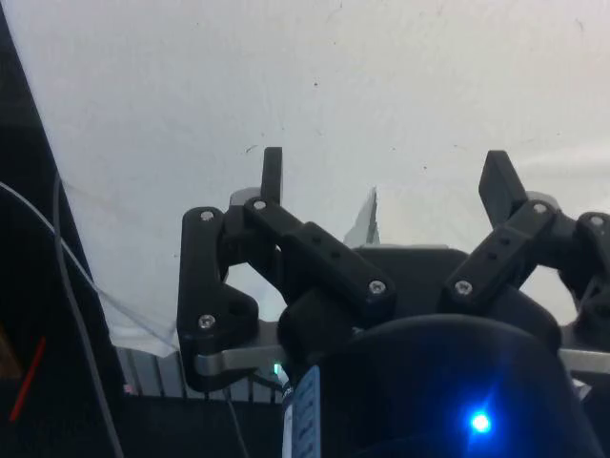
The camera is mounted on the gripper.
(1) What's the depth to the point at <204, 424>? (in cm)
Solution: 107.8 cm
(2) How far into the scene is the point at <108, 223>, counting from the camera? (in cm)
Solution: 75.7 cm
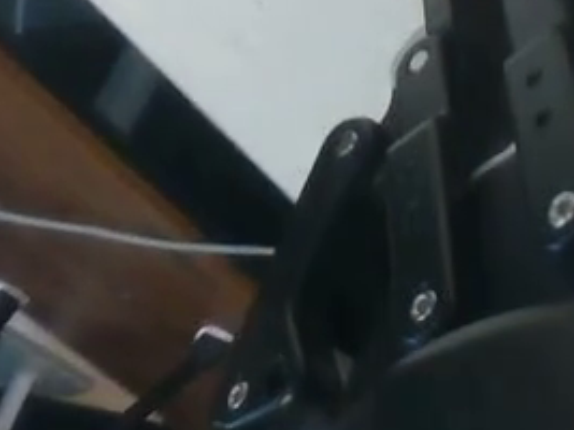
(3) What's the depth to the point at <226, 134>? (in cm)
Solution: 66.9 cm
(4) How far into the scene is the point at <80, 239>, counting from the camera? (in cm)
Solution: 101.5 cm
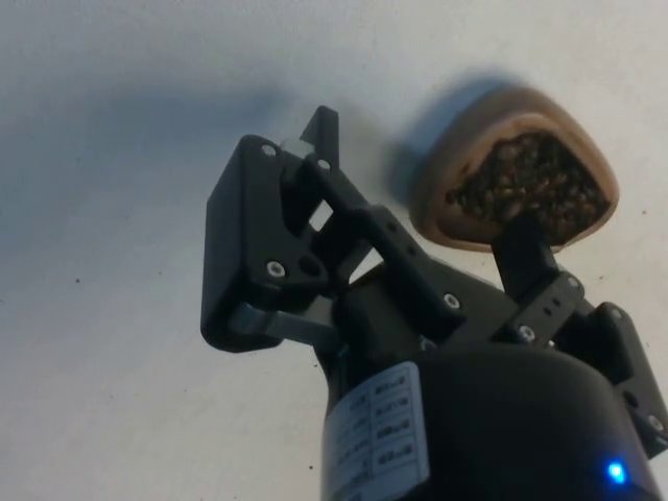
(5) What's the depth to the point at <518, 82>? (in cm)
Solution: 26.0 cm
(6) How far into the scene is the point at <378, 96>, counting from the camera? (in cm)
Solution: 25.7 cm
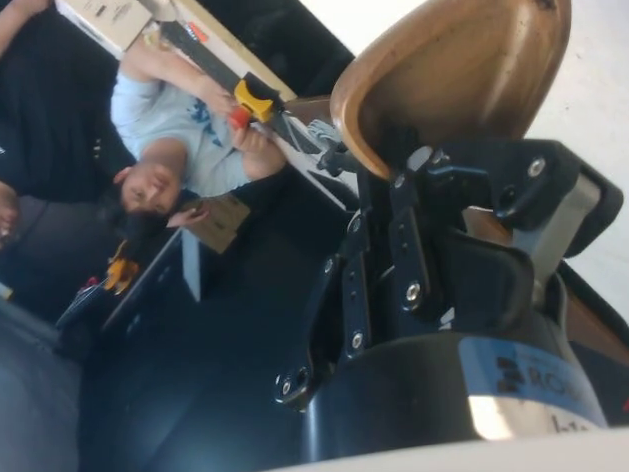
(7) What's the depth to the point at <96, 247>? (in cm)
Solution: 440.9 cm
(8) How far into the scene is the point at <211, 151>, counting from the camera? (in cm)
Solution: 190.0 cm
